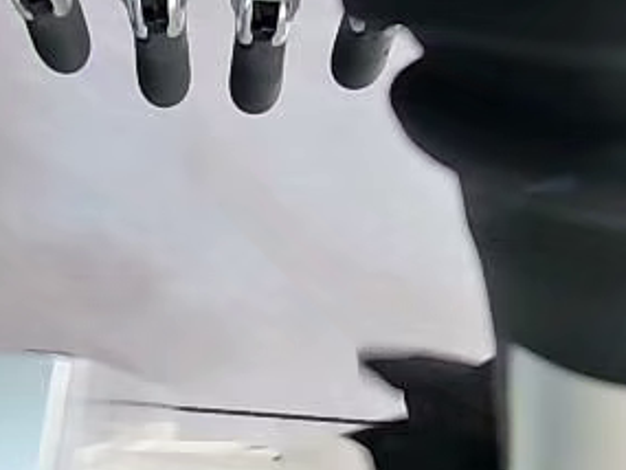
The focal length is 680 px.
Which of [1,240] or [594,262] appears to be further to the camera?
[1,240]

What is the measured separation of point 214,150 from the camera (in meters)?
0.841

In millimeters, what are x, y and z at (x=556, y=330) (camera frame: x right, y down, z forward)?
(46, 18, 139)

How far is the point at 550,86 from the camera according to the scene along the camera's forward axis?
0.223ft

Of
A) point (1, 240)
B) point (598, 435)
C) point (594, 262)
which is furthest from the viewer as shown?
point (1, 240)

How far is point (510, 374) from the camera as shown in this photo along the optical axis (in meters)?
0.160

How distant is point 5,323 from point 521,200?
0.779 meters

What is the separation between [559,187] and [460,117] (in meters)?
0.012

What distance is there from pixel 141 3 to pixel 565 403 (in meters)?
0.133

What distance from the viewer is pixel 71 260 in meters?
0.780

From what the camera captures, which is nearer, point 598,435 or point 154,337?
point 598,435

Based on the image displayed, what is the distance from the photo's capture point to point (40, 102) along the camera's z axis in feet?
2.651

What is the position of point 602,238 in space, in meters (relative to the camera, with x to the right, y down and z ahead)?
(0.031, 0.000, 0.080)

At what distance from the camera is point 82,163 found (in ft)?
2.640

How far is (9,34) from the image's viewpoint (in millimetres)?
816

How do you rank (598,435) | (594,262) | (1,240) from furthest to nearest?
(1,240)
(598,435)
(594,262)

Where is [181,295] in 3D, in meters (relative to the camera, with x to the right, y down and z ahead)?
(-0.157, 0.071, 0.800)

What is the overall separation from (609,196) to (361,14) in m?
0.031

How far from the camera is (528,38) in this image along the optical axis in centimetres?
6.2

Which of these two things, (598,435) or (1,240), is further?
(1,240)

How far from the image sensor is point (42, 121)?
31.64 inches

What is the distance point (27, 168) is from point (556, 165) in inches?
31.87

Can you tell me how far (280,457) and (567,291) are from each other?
0.259 meters
